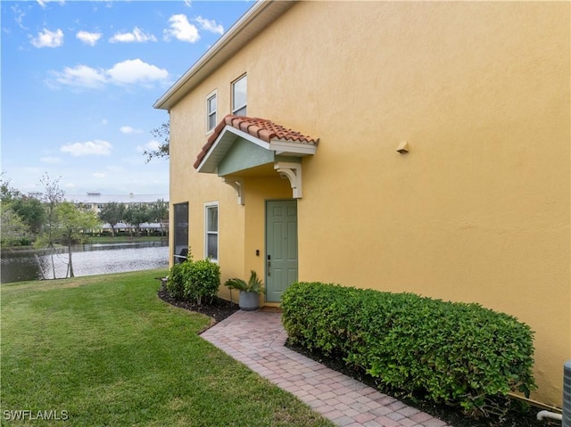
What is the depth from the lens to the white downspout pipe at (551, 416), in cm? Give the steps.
Edges: (536, 415), (562, 415)
True size parallel to the image plane: about 24.3 cm
Size in the image = 562 - 536 = 26 px
Focal length: about 350 px
Depth = focal length * true size / size in the image = 350 * 24.3 / 26 = 327.1 cm
